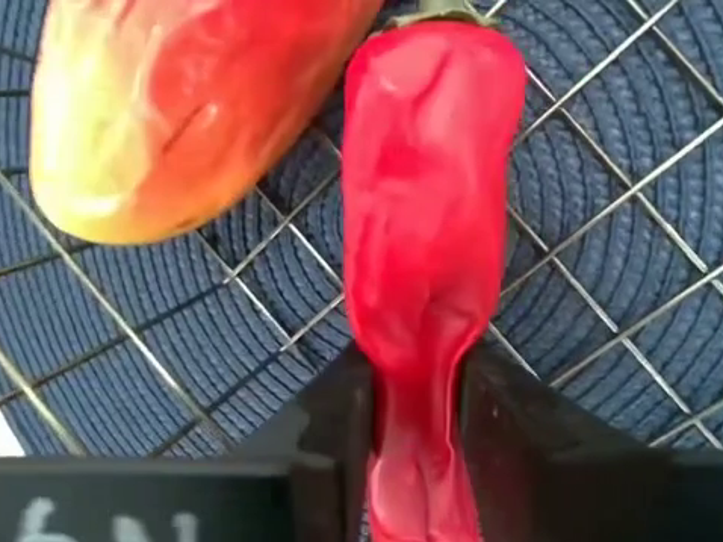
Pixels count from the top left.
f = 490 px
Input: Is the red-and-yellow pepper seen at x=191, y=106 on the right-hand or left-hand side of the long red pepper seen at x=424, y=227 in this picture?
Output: left
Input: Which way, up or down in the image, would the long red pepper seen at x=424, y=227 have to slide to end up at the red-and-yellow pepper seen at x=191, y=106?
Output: up
